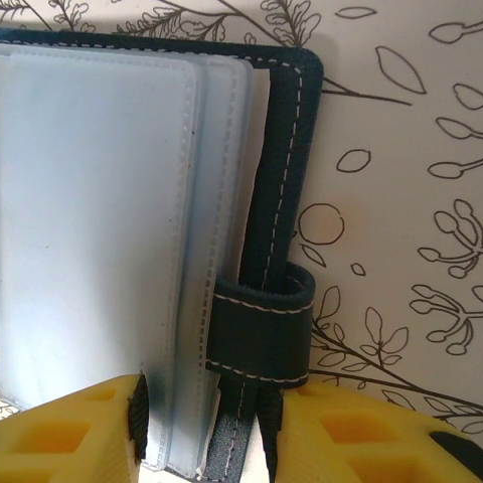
I need to move sideways to line up with the strap at pixel (261,331), and the move is 1.0 centimeters to the right.
In the gripper frame, the vertical correction needed to align with the strap at pixel (261,331) is 2.5 centimeters up.
